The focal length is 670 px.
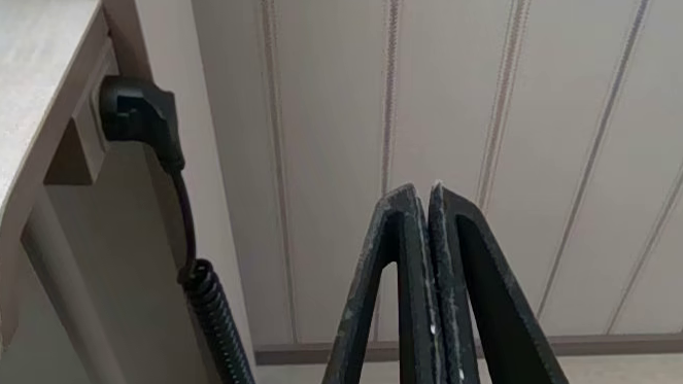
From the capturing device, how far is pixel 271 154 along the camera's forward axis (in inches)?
33.76

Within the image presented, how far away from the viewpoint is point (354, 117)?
815 millimetres

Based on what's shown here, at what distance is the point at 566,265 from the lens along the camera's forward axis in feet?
3.401

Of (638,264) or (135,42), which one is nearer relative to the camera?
(135,42)

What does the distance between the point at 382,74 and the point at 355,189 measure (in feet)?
0.633

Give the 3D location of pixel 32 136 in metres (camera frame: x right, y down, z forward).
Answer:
(-0.127, -0.023, 0.278)

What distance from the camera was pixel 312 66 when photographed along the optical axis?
30.00 inches

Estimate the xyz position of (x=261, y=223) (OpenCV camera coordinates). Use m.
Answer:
(-0.115, 0.046, 0.953)

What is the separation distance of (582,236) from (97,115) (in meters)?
0.809

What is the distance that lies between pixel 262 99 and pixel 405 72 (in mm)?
172

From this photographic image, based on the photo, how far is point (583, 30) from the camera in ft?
2.400

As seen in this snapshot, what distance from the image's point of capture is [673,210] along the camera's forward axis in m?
0.947

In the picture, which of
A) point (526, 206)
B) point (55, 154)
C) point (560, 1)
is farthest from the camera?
point (526, 206)

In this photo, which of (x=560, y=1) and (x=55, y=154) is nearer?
(x=55, y=154)

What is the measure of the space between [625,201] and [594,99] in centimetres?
20.7

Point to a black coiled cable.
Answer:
(209,310)

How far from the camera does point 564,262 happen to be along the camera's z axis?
1.032 metres

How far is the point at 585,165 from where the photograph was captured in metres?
0.880
